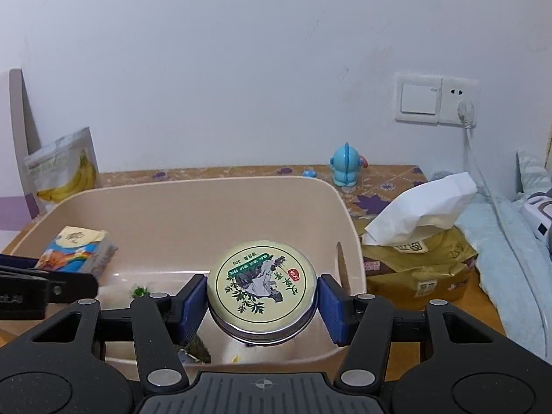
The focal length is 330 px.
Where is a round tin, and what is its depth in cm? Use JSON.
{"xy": [262, 286], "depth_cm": 13.0}
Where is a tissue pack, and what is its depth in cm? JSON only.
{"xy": [416, 273], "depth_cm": 27.0}
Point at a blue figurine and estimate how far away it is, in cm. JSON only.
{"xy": [345, 164], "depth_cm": 50.5}
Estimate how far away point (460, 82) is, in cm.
48.7
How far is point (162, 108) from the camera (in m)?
0.586
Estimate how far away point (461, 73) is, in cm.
48.2
